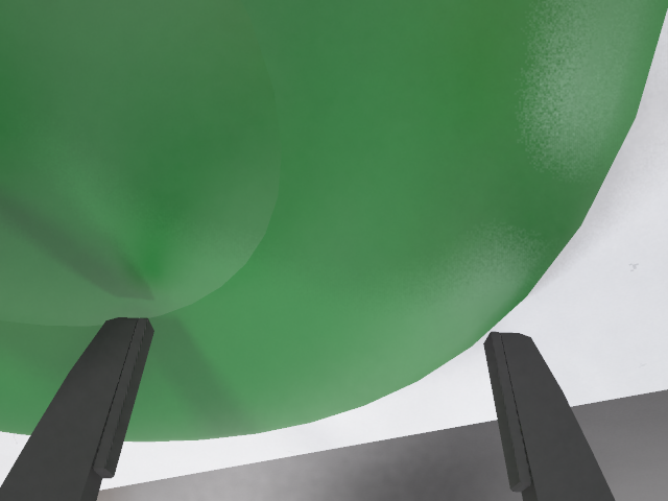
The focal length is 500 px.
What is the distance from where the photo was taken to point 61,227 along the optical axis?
10.1 centimetres

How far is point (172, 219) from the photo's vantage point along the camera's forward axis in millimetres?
98

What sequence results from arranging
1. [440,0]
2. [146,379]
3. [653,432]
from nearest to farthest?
1. [440,0]
2. [146,379]
3. [653,432]

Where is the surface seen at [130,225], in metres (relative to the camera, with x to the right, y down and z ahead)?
(-0.041, -0.005, 0.100)

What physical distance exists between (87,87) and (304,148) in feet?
0.113

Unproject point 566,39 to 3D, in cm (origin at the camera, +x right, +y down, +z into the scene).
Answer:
(2.6, -2.4, 5.6)

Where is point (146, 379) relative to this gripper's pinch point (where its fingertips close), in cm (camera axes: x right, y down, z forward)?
(-4.9, 1.7, 2.1)

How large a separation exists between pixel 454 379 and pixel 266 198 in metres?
0.093

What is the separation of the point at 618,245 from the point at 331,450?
0.148 meters

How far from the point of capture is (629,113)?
0.061m

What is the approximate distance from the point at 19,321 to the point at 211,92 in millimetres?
93

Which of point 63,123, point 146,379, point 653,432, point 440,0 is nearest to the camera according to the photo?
point 440,0

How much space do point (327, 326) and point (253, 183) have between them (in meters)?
0.039

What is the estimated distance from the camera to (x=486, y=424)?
182 mm

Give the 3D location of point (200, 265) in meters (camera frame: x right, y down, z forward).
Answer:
(-0.029, 0.003, 0.109)

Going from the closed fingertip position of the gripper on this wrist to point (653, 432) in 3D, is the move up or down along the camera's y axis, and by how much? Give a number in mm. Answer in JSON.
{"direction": "down", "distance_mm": 48}

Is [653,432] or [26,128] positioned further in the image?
[653,432]

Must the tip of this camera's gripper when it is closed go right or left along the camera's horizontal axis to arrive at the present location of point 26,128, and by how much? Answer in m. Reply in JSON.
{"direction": "left", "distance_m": 0.048}

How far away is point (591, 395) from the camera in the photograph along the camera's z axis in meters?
0.158

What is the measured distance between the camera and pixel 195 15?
67 mm

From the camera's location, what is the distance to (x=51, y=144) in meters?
0.085

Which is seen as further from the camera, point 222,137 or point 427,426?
point 427,426

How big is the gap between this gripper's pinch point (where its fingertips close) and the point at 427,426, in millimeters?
88

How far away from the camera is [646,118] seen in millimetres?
81

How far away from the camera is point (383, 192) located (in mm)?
82

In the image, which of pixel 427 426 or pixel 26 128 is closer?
pixel 26 128
